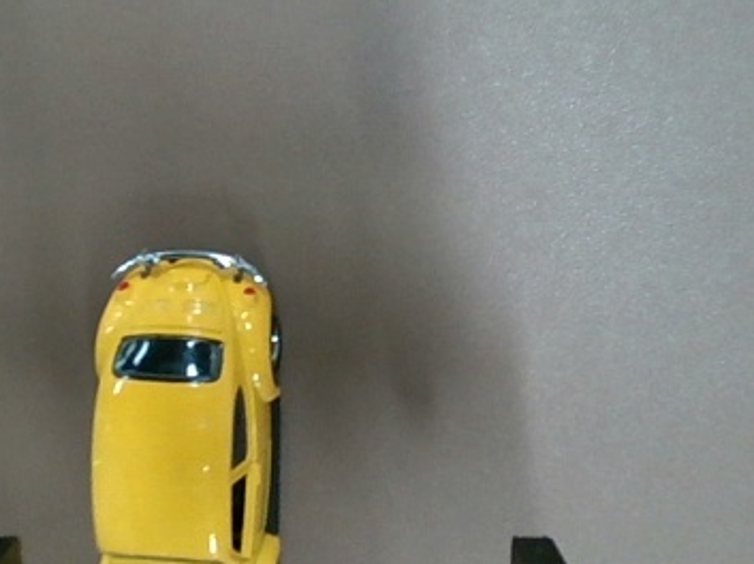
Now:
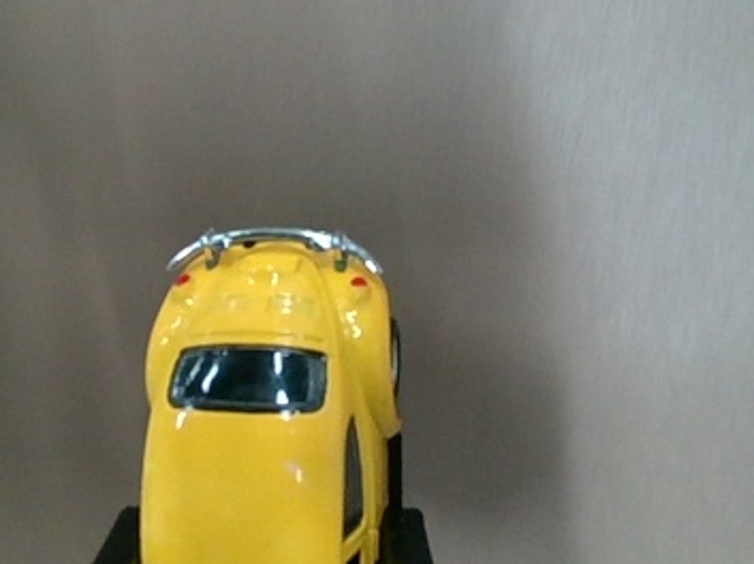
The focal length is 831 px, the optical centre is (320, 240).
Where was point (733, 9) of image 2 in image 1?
[518, 515]
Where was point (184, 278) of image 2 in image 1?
moved
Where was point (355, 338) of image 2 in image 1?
moved
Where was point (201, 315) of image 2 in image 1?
moved
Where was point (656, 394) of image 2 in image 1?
out of view
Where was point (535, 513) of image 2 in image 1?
out of view
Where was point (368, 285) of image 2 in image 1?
moved
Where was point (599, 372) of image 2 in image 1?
out of view
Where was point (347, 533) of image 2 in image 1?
moved
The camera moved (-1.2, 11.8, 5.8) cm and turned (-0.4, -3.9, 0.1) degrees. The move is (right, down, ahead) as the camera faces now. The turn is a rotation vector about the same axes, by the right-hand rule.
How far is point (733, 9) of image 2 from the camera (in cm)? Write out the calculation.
Match in image 1: (518, 515)
Lens distortion: small
Without the rotation = (518, 515) rotated by (0.4, 3.9, -0.1) degrees = (579, 513)
Shift in y = 513 - 9 = 504 px
Pixels from centre = 513 - 240 = 273 px
Depth = (focal length * move down - pixels from centre * move ahead) / shift = (831 * 11.8 - 273 * 5.8) / 504 = (9805.8 - 1583.4) / 504 = 8222.4 / 504 = 16.3 cm
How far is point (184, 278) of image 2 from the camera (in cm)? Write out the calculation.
Match in image 1: it moved, so can't triangulate
Depth by eye ~ 14.8 cm
